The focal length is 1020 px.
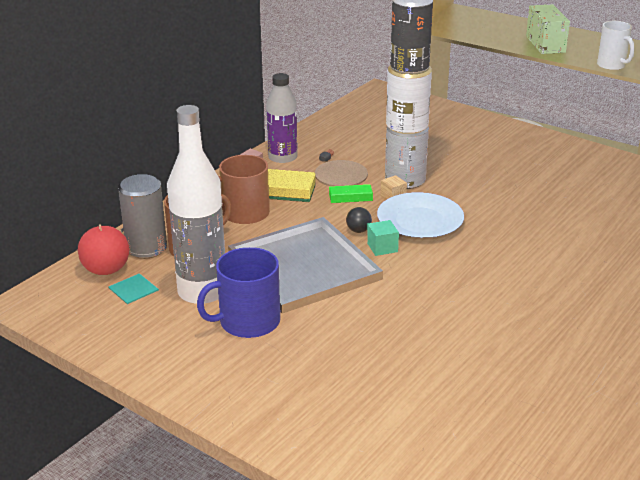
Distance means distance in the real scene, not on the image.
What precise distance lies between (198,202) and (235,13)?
97.1 cm

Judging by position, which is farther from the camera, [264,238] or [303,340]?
[264,238]

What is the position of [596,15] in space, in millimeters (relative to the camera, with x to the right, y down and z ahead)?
(1254, -1018, 4623)

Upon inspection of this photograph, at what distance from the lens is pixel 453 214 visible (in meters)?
1.718

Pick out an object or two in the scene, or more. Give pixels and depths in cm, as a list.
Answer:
- tile (133, 288): 155.6 cm
- bottle (194, 212): 144.1 cm

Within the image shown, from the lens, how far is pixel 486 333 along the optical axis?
4.797ft

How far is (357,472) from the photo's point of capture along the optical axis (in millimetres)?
1234

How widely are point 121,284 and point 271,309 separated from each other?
10.43 inches

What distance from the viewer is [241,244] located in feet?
5.361

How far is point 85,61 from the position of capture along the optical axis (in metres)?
1.977

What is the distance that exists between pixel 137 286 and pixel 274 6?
11.122 ft

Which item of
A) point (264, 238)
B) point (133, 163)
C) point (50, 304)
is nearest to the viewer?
point (50, 304)

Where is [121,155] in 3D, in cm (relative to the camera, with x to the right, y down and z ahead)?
(-41.7, -17.8, 214.2)

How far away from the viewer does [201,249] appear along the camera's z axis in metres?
1.476

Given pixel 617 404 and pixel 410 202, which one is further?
pixel 410 202

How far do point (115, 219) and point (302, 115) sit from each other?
167.1 cm

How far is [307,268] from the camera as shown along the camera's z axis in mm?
1599

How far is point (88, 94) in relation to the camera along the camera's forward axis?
2.011m
